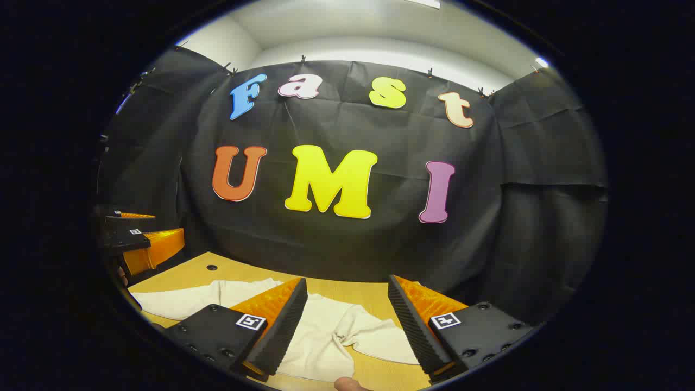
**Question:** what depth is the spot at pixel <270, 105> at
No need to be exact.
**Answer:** The spot at pixel <270, 105> appears at a camera distance of 68 centimetres.

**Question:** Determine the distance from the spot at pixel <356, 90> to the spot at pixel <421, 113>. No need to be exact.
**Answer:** In the real scene, the spot at pixel <356, 90> and the spot at pixel <421, 113> are separated by 35 centimetres, point to point.

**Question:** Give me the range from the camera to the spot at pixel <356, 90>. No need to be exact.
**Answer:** The distance between the camera and the spot at pixel <356, 90> comes out to 72 centimetres.

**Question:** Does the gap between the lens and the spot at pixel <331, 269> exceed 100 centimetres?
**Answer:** Nope

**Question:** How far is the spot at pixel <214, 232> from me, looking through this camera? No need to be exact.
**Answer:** From the lens, the spot at pixel <214, 232> is about 69 centimetres away.

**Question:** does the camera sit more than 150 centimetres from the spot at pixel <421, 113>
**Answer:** Nope

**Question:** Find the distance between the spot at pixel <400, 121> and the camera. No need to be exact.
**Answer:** The spot at pixel <400, 121> has a depth from the camera of 72 centimetres.

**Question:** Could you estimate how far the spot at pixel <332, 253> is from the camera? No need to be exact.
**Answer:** The depth of the spot at pixel <332, 253> is 72 centimetres.

